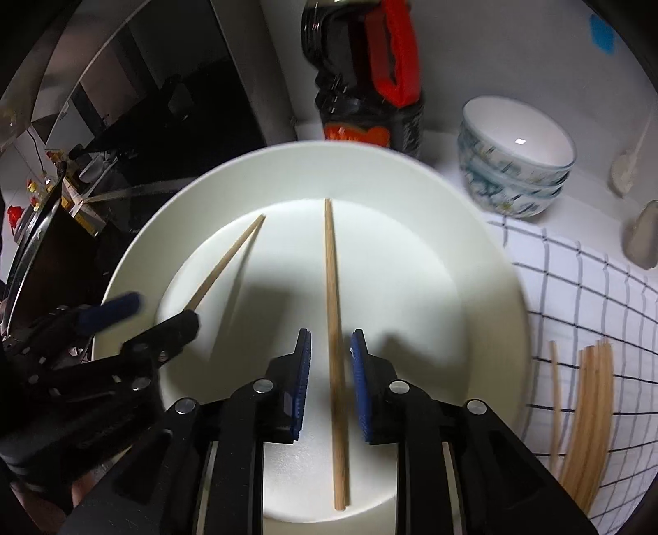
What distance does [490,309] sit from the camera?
12.4 centimetres

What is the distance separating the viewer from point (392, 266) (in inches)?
7.12

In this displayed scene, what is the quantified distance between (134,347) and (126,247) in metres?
0.29

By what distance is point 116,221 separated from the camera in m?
0.38

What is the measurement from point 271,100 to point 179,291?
0.769ft

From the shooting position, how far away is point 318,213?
21.6 centimetres

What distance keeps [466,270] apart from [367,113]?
0.462 feet

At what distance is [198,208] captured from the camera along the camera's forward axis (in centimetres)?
20.4

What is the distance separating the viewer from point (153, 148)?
0.947 feet

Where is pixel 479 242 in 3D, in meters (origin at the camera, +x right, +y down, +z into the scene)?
(0.085, -0.022, 0.126)

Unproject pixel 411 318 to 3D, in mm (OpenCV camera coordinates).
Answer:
(53, 25, 161)

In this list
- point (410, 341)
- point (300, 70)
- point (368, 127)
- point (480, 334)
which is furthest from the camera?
point (300, 70)

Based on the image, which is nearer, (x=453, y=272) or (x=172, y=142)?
(x=453, y=272)

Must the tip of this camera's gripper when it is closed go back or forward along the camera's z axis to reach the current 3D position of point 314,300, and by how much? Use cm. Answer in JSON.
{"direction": "forward", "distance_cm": 4.9}

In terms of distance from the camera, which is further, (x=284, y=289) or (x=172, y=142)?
(x=172, y=142)

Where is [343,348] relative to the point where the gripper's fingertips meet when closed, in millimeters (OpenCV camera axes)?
(7, 7, 29)

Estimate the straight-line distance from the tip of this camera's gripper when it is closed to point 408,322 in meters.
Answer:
0.06

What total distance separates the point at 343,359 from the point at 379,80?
20.7 cm

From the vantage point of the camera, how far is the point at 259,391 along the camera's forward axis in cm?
7.5

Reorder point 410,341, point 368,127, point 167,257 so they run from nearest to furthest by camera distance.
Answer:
point 410,341 → point 368,127 → point 167,257

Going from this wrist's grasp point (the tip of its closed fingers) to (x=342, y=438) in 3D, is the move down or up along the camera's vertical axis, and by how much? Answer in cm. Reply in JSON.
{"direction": "down", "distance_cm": 5.8}

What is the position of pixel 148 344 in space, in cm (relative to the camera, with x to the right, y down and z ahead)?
(-8.4, 2.9, 9.2)

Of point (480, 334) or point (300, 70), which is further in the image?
point (300, 70)

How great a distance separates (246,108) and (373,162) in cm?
15.8

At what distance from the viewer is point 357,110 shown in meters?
0.17

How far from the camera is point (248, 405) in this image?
0.221ft

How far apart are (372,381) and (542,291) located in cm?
19.0
